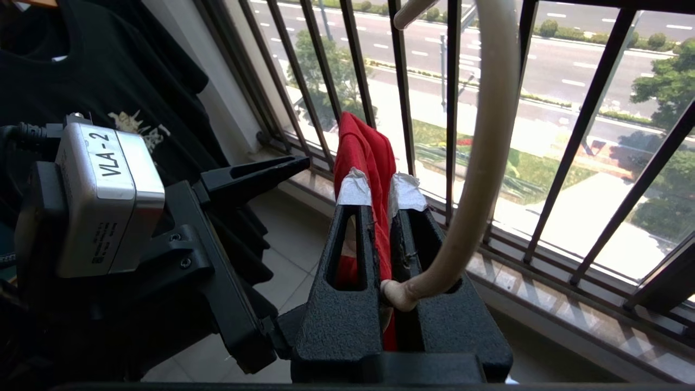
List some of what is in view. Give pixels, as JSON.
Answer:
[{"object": "hanger", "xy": [478, 163]}]

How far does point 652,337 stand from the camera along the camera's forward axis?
0.878m

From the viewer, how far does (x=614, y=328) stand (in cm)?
91.5

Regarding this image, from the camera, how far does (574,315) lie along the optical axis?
0.960m

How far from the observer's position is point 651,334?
0.878m
